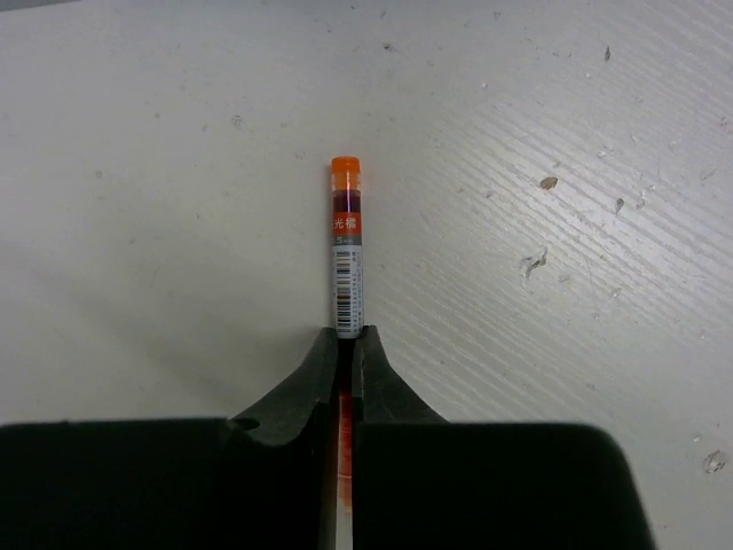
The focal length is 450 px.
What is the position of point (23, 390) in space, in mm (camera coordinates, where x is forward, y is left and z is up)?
(155, 119, -39)

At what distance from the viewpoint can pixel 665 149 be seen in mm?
147

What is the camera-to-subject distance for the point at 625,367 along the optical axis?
14.9 cm

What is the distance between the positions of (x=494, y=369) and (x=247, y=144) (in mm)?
111

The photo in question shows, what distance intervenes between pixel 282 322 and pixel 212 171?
56mm

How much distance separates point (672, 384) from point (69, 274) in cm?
20.7

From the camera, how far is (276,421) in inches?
2.95

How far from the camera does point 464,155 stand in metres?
0.149

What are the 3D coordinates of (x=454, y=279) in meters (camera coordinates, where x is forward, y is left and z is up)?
(0.150, -0.028, 0.000)

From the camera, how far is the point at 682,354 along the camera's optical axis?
148 millimetres

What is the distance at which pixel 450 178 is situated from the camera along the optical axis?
14.9 cm

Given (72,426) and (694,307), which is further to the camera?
(694,307)

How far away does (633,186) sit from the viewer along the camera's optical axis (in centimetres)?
14.8

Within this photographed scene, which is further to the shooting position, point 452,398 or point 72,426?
point 452,398

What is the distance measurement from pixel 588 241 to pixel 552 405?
5.5cm

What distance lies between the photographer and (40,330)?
0.505 feet

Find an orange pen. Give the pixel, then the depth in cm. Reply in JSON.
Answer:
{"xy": [346, 246], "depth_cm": 14.5}

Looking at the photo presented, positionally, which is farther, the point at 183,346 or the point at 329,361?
the point at 183,346
